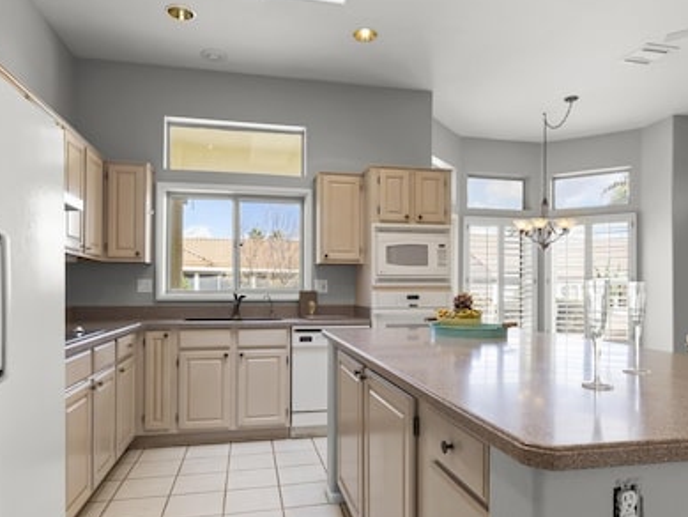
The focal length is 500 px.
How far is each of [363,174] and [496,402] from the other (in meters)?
3.65

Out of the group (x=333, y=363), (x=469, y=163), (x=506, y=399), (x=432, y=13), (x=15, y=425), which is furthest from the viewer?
(x=469, y=163)

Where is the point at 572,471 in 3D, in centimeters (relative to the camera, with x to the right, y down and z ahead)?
(39, 36, 80)

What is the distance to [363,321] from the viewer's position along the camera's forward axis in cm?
414

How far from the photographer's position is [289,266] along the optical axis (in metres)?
4.71

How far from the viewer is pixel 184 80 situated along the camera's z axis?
453 centimetres

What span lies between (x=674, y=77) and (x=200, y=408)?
16.8 ft

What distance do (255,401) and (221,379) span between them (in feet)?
1.01

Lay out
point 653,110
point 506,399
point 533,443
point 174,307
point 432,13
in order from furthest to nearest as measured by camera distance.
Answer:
point 653,110, point 174,307, point 432,13, point 506,399, point 533,443

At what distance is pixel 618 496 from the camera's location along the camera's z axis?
2.67ft

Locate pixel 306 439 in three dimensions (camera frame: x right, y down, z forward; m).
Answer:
(-0.29, 1.46, 3.87)

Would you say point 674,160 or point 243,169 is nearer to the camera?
point 243,169

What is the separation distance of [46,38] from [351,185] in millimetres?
2505

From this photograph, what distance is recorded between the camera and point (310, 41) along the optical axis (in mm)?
4042

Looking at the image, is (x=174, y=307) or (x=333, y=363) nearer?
(x=333, y=363)

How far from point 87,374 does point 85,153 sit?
167cm

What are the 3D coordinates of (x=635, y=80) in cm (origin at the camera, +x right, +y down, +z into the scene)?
(277, -167, 477)

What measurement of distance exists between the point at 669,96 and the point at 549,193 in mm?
1852

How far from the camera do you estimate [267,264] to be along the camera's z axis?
185 inches

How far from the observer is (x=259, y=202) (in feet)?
15.4

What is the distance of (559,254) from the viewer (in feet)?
21.4

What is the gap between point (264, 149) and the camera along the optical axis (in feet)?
15.6

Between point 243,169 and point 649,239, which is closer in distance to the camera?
point 243,169
